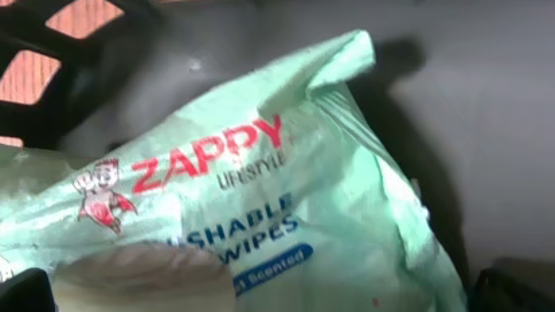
- Figure out the distance from the fingertips to the pale green packet at 261,179. Round it.
- 3 cm.
